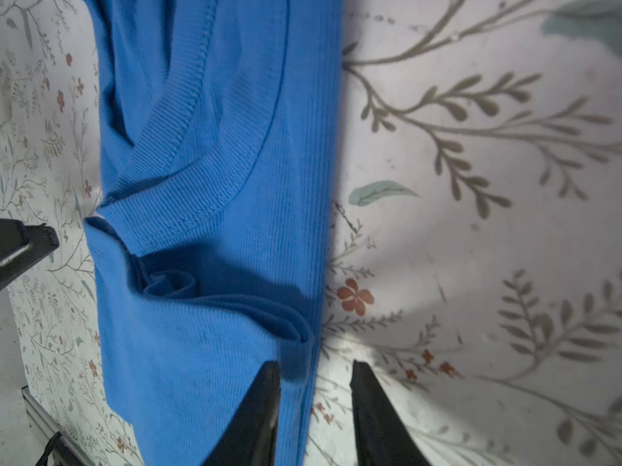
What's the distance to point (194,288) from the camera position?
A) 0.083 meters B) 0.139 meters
B) 0.139 meters
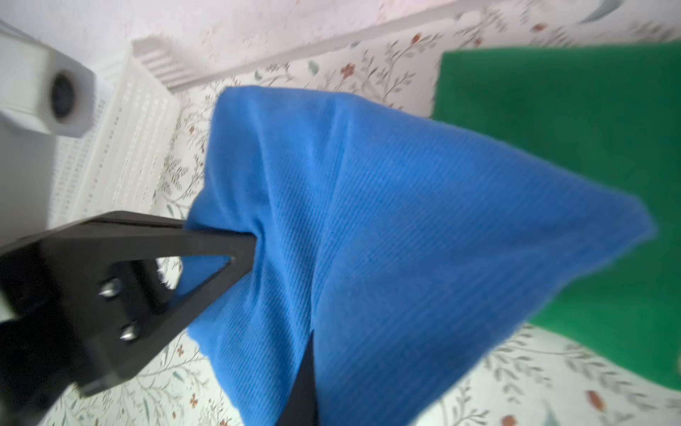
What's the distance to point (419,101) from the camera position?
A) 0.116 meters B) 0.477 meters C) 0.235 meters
C) 0.235 meters
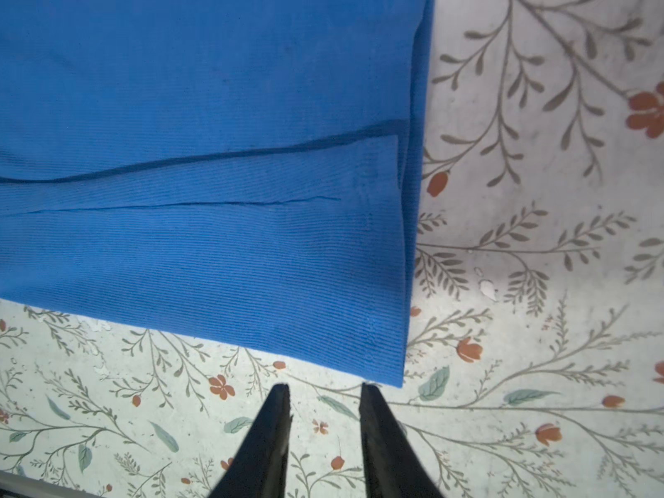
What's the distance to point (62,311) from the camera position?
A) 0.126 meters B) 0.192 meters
B) 0.192 meters
